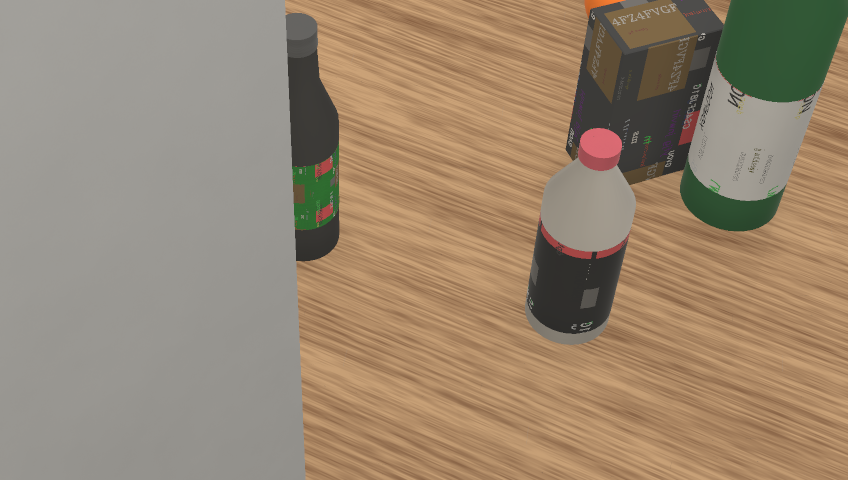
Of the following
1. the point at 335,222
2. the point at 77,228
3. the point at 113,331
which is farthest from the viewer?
the point at 335,222

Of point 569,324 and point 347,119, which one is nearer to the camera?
point 569,324

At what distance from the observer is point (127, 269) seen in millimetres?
635

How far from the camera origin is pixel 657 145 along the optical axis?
46.52 inches

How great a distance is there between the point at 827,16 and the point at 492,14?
1.388ft

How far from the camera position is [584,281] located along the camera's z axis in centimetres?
103.1

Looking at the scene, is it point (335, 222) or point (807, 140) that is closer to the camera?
point (335, 222)

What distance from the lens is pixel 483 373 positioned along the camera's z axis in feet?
3.52

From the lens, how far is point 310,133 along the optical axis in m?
1.03

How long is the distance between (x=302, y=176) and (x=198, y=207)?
41.1cm

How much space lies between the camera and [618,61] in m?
1.09

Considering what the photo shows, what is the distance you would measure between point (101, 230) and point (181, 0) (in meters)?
0.11

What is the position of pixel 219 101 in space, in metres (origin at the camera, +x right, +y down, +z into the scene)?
(-0.093, -0.063, 0.614)

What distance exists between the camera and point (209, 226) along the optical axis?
2.182 ft

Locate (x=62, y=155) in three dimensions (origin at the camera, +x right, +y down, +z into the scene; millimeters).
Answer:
(-148, -35, 557)

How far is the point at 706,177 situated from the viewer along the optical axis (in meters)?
1.15

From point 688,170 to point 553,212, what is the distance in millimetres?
229
